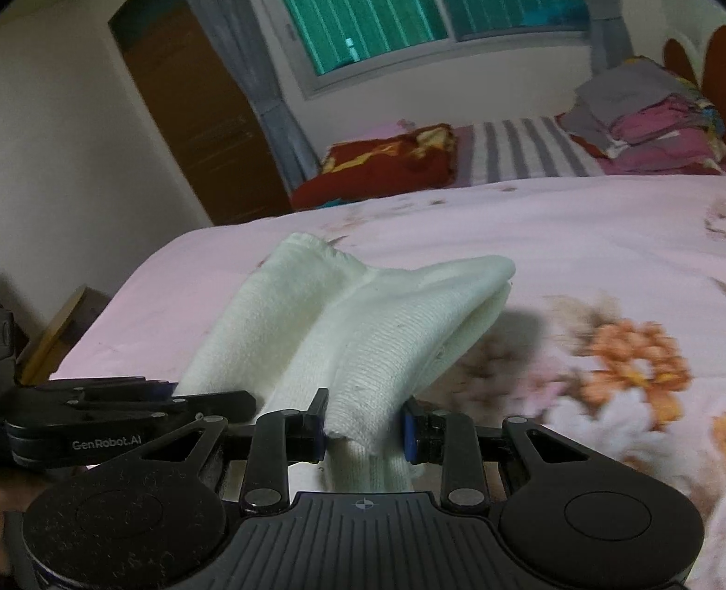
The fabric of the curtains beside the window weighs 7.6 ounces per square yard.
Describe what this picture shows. A black two-jawed gripper holds up a pale green cloth over a bed with a floral sheet, with a window, a brown door and folded bedding in the background.
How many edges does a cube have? Twelve edges
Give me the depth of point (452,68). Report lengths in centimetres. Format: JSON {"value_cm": 139.1}
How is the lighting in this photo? The lighting is soft and rather dim.
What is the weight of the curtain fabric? The curtain fabric weighs 7.6 ounces per square yard.
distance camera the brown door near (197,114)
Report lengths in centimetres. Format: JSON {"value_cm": 176.9}
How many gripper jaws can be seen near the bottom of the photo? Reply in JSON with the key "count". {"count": 2}
